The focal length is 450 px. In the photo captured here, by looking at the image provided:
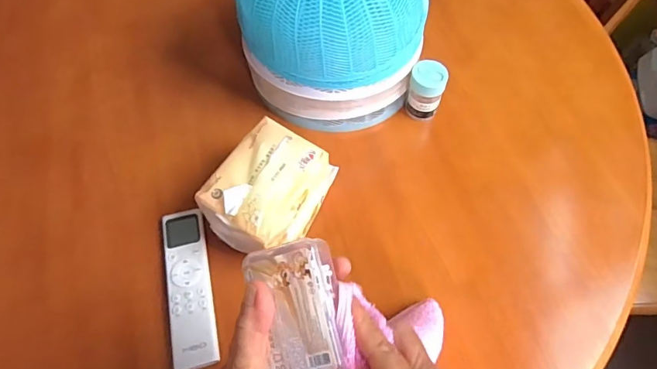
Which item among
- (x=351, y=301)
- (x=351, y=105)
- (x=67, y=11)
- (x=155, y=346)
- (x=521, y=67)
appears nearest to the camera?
(x=351, y=301)

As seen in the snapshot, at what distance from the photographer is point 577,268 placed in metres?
0.541

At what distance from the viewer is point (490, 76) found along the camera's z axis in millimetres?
674

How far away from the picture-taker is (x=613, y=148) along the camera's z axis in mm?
604

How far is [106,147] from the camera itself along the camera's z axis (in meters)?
0.626

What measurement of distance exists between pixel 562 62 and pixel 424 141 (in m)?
0.271

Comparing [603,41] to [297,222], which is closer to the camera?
[297,222]

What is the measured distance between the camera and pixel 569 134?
623 mm

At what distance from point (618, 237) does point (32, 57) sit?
854mm

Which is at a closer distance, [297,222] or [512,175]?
[297,222]

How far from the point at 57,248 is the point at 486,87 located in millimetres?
602

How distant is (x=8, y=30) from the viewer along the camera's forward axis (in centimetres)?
72.8

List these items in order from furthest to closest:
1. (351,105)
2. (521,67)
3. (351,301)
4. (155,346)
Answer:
(521,67), (351,105), (155,346), (351,301)

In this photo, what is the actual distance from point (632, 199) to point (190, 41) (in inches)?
26.34

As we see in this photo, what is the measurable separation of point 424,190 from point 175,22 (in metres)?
0.460

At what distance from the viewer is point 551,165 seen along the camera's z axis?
61.1 centimetres

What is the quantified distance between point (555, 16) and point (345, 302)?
0.668m

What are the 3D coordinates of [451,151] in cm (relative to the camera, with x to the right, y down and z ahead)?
(17.6, -4.8, 62.6)

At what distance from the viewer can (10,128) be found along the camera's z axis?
2.123 feet

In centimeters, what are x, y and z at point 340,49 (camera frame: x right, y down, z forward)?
(1.5, -15.0, 49.4)

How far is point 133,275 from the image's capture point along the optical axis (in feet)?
1.803

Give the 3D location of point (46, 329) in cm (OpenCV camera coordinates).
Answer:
(-28.9, 15.0, 52.8)

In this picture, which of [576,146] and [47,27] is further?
[47,27]
